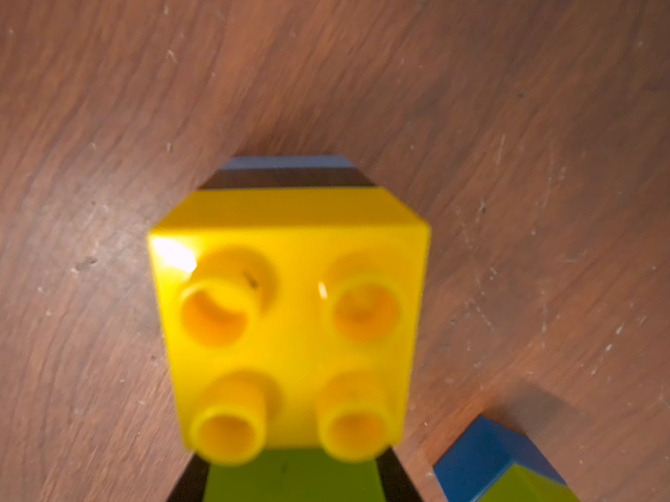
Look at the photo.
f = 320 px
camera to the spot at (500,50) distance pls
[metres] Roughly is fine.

~0.09 m

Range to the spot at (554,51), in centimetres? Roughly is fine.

~10 cm

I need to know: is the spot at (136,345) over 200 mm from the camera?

no

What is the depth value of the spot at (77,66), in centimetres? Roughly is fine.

~7 cm

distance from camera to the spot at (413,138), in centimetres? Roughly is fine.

~10 cm

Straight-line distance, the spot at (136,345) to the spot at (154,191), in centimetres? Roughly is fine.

~5 cm

